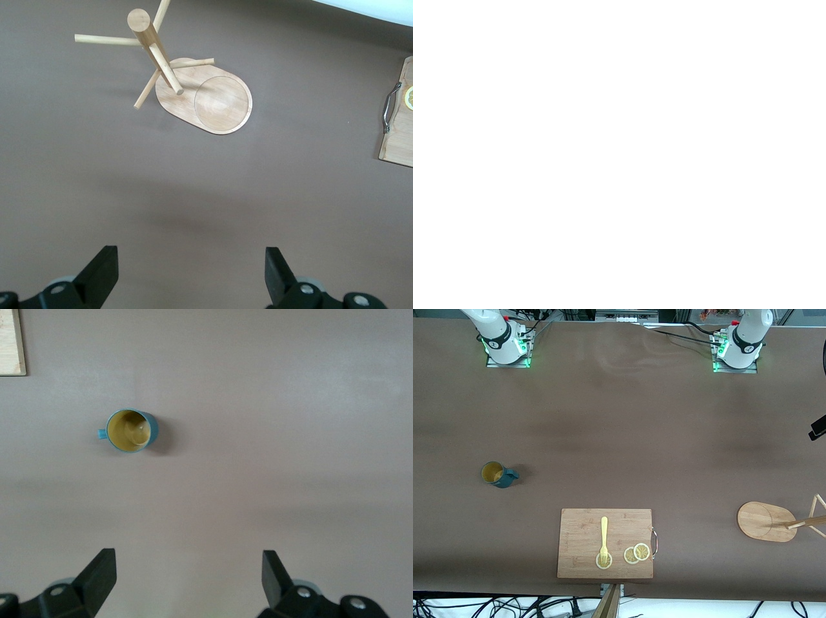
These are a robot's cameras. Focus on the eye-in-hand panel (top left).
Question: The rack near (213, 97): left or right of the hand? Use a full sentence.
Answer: To center on the rack near (213, 97), the arm must translate right.

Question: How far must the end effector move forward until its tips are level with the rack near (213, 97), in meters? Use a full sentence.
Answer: The approach depth from the fingertips to the rack near (213, 97) is about 0.398 m.

